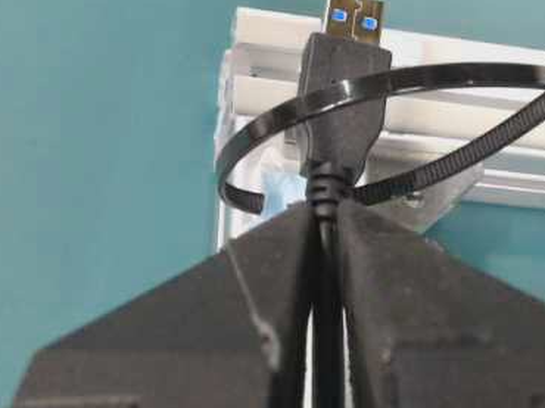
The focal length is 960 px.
Which is the closer of the two, the spot at pixel (x=80, y=128) or the spot at pixel (x=442, y=262)?
(a) the spot at pixel (x=442, y=262) (b) the spot at pixel (x=80, y=128)
a
If you measured from the camera, would the spot at pixel (x=395, y=43) or the spot at pixel (x=466, y=158) be closer?
(a) the spot at pixel (x=466, y=158) (b) the spot at pixel (x=395, y=43)
a
Is the spot at pixel (x=114, y=324) nearer the camera than the spot at pixel (x=167, y=142), or is it the reverse?
(a) the spot at pixel (x=167, y=142) (b) the spot at pixel (x=114, y=324)
b
what is distance of the spot at pixel (x=285, y=245) to the camera
(a) 12.3 cm (b) 55.7 cm (c) 26.2 cm
a
Quick check: how far is the spot at pixel (x=466, y=158) from the spot at pixel (x=80, y=128)?
(a) 4.4 cm (b) 9.2 cm
b
The spot at pixel (x=442, y=262) and the spot at pixel (x=395, y=43): distance?
(a) 11.2 cm (b) 21.0 cm
a
Say how far the spot at pixel (x=285, y=245) is from the spot at pixel (x=167, y=142).
(a) 2.8 cm (b) 10.8 cm (c) 5.6 cm
b
